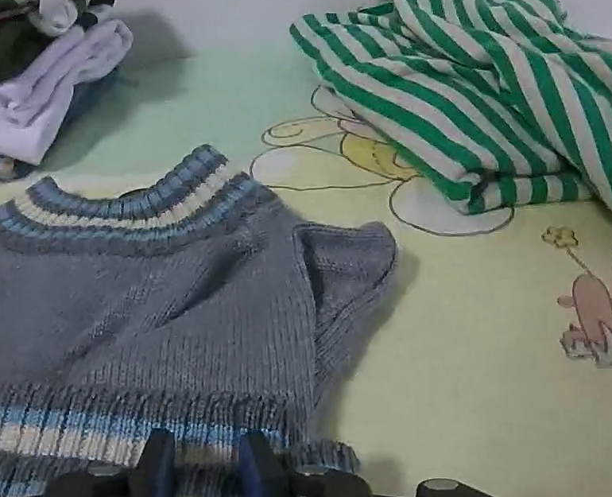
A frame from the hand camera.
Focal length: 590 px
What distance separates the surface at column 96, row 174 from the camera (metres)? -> approximately 0.375 metres
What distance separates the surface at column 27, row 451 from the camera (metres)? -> approximately 0.146 metres
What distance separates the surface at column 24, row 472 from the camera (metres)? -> approximately 0.140 metres
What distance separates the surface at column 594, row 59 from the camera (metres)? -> approximately 0.298 metres
